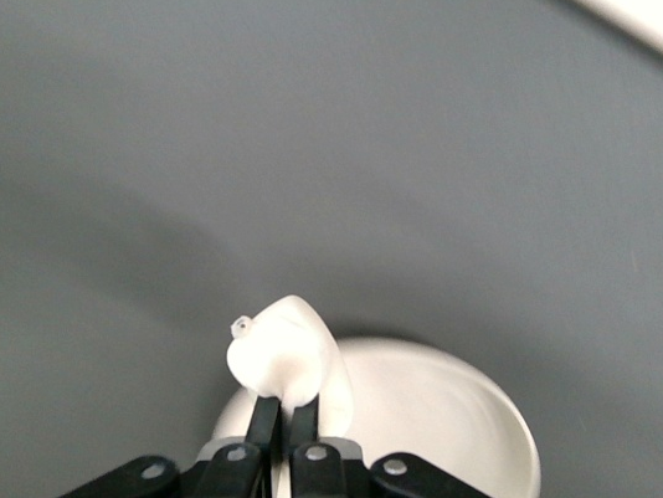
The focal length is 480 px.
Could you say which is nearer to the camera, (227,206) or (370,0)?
(370,0)

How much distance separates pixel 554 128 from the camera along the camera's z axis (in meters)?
0.253

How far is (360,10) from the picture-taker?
237mm

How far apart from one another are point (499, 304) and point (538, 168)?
8.1 cm

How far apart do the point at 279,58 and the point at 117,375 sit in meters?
0.219

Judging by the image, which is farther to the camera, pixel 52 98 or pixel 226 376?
pixel 226 376

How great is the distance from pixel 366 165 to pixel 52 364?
0.236m

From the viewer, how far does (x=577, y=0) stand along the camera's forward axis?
23.6 centimetres

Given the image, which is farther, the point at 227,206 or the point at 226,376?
the point at 226,376

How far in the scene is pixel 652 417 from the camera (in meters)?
0.308

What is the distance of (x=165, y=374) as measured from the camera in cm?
30.4

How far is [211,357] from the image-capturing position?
30.0 centimetres

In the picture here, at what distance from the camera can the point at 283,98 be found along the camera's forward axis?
0.250 metres

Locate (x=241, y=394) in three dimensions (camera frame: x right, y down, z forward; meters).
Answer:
(-0.055, 0.088, 0.290)

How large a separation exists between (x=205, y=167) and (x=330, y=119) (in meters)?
0.073

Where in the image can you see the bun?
[281, 352]

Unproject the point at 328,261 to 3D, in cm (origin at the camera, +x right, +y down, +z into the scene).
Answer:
(-0.2, 0.7, 27.8)

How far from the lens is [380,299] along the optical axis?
0.286 metres
